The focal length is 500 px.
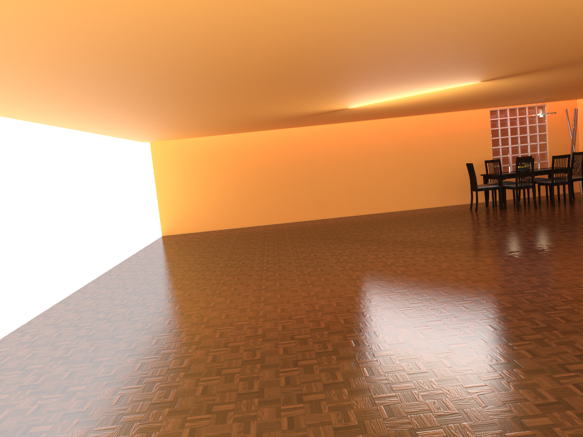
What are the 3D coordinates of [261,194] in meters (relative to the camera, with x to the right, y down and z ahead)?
(-0.56, -0.44, 9.41)

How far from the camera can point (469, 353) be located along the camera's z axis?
2.67 meters

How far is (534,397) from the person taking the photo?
7.04ft

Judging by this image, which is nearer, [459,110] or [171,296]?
[171,296]

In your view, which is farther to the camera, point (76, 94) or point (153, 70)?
point (76, 94)

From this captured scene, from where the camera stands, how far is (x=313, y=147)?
936cm

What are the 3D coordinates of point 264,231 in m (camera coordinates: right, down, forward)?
(-0.46, 0.22, 8.59)

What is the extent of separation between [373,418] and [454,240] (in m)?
4.21

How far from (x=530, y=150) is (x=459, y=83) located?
5.32 metres

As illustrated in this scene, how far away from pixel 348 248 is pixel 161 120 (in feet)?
8.65

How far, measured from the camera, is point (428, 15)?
2382 mm

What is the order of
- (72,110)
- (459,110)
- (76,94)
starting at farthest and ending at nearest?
(459,110), (72,110), (76,94)

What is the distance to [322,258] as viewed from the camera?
571cm

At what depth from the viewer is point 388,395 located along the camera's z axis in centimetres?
229

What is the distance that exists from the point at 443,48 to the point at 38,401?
310 centimetres

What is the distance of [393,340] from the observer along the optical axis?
296 cm

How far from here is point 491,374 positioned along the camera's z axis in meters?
2.40

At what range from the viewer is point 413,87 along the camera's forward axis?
196 inches

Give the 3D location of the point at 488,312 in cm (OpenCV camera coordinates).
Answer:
(128, 61, 328)

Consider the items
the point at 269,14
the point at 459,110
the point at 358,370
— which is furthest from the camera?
the point at 459,110

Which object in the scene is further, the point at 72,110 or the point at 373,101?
the point at 373,101

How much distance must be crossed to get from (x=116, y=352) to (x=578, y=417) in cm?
258

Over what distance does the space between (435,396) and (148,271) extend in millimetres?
4419
